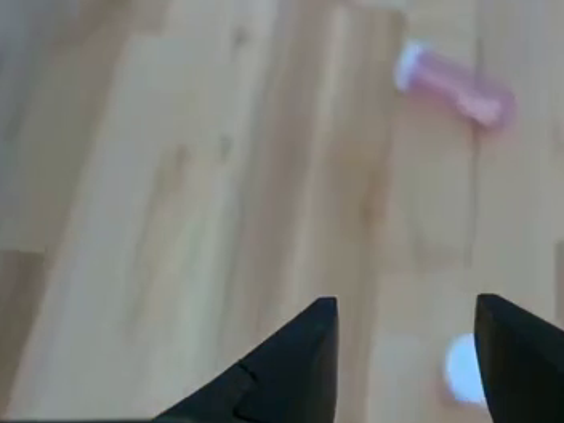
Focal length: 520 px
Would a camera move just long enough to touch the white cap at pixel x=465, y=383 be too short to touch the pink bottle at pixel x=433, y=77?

Yes

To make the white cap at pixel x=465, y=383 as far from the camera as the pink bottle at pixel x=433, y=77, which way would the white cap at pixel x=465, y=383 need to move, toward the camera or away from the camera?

Away from the camera

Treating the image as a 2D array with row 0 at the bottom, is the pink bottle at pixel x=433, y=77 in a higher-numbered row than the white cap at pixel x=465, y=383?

Yes

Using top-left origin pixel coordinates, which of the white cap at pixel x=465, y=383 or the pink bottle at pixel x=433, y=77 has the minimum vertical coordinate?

The pink bottle

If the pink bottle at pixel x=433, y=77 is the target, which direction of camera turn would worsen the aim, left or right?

Left

